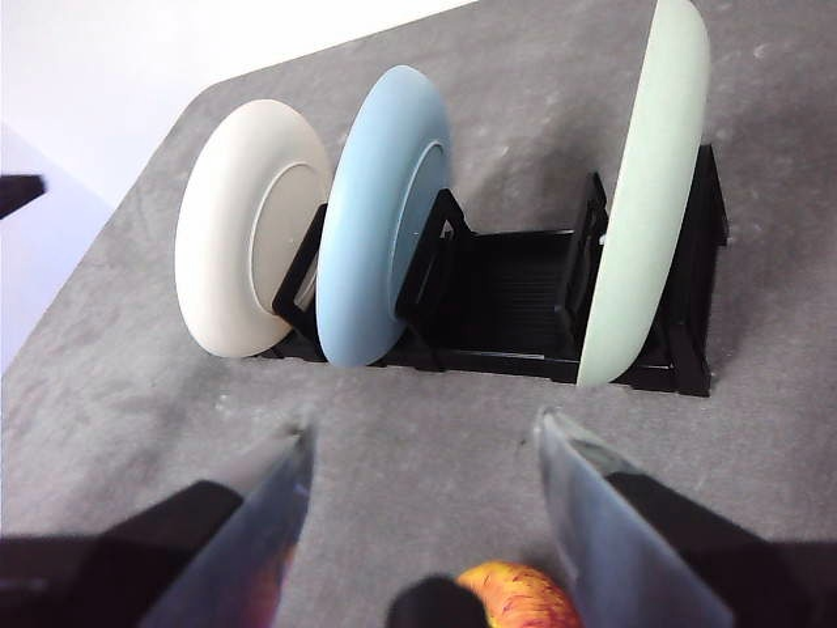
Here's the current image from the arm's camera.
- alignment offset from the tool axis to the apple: 2 inches right / 6 inches down
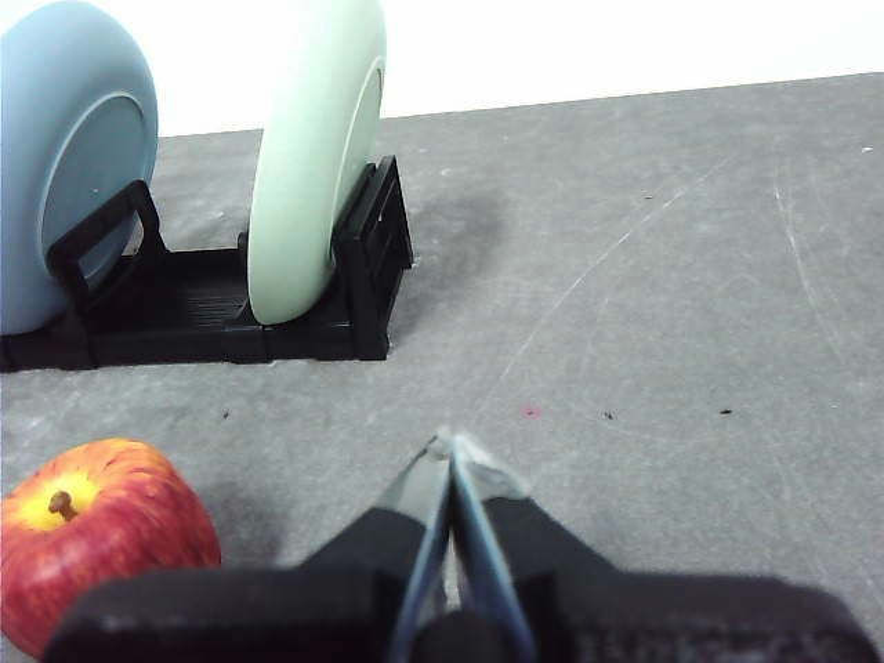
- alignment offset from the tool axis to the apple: 4 inches left / 2 inches down
